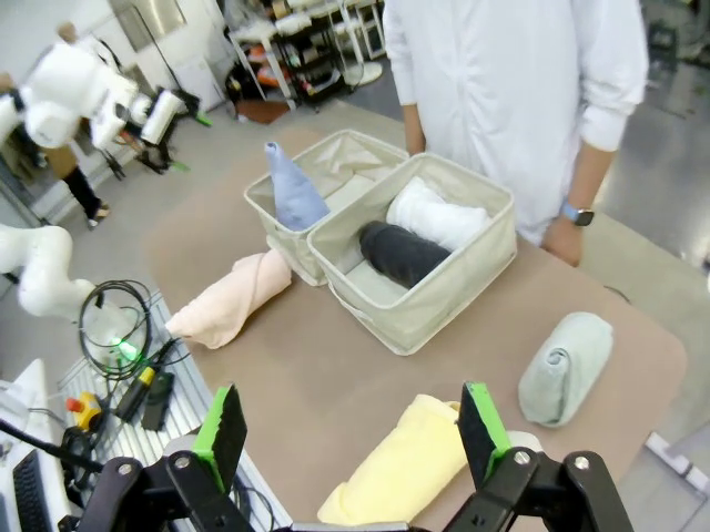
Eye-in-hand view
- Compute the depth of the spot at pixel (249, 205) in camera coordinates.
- 975 mm
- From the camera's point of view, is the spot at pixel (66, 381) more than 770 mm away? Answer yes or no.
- yes
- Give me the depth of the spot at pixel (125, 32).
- 3043 mm
